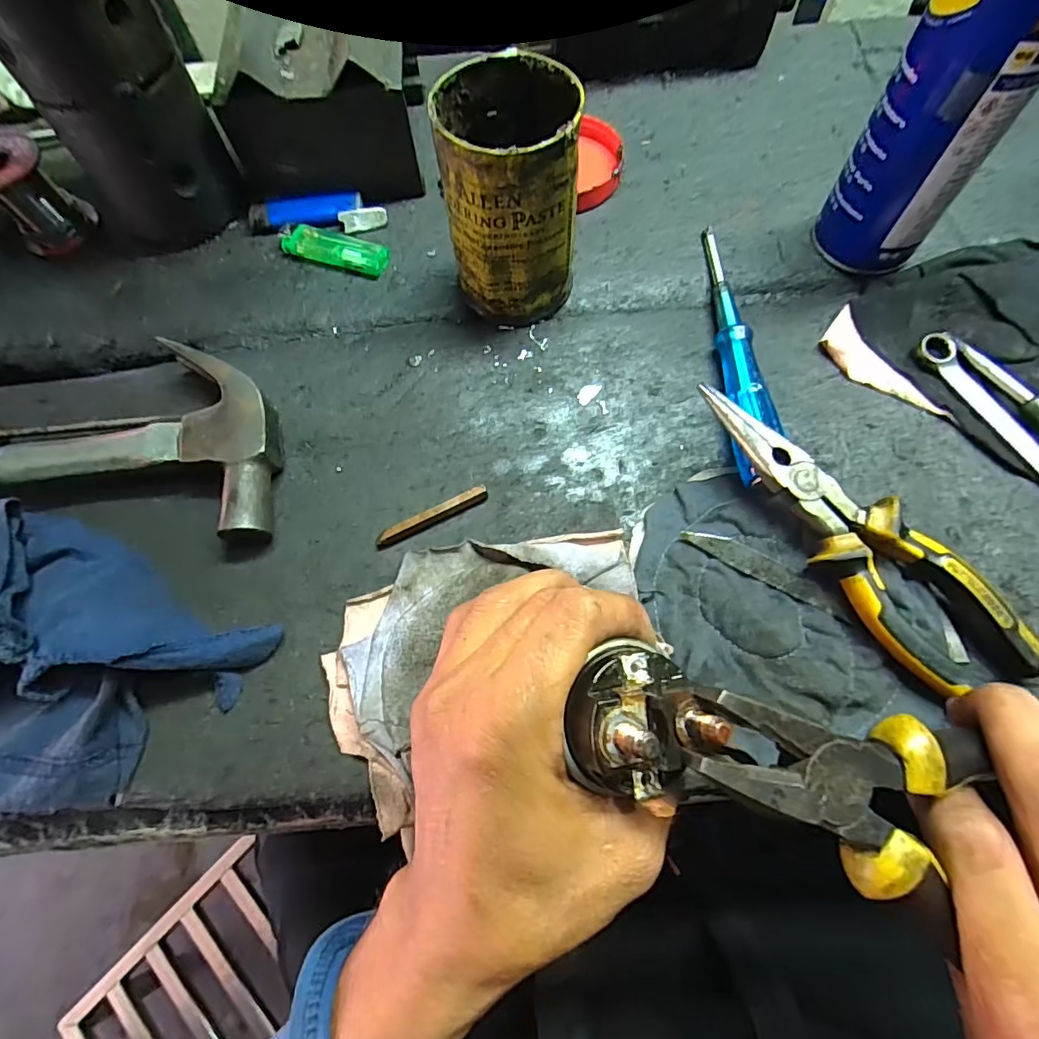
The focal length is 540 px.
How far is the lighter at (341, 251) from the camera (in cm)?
37.2
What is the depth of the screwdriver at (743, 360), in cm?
32.5
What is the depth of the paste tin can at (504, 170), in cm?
31.1
